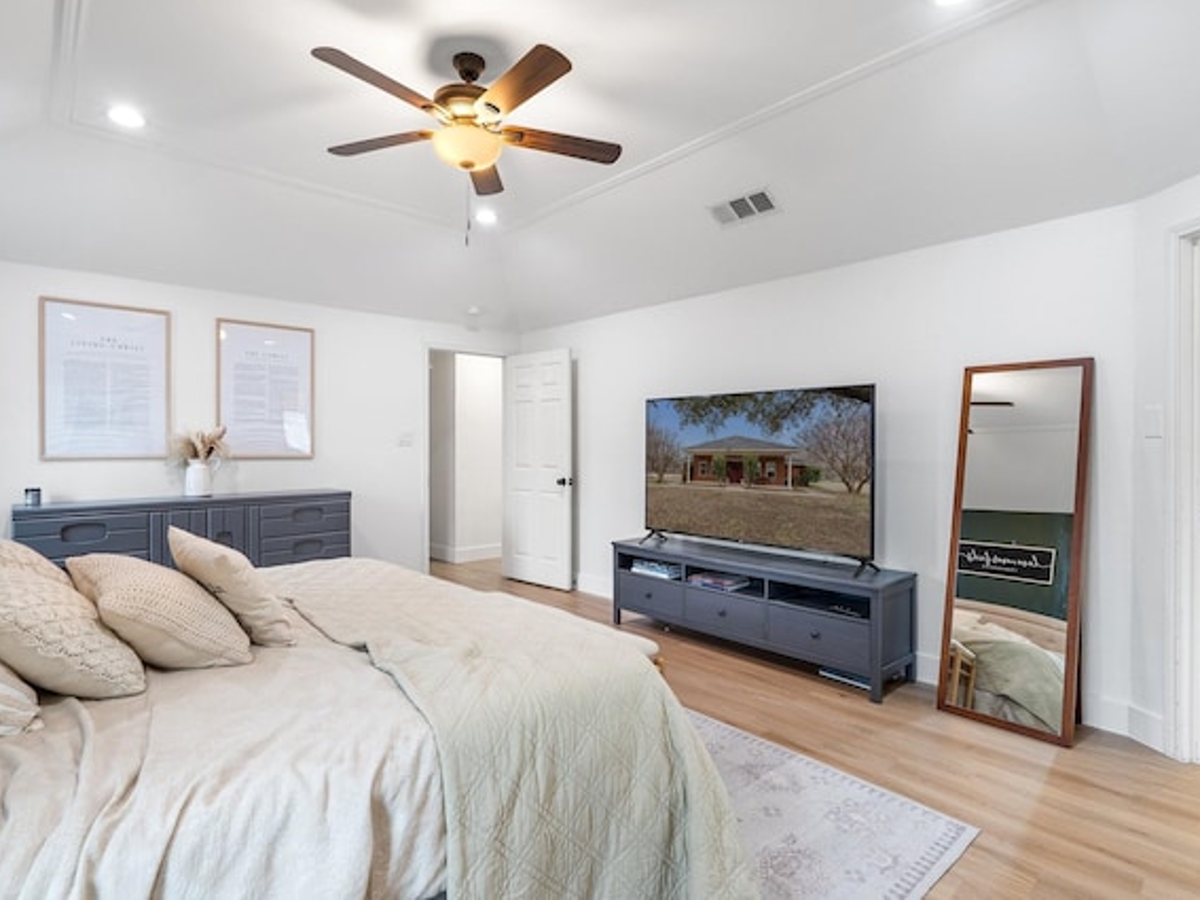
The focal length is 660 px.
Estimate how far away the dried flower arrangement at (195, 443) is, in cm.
427.0
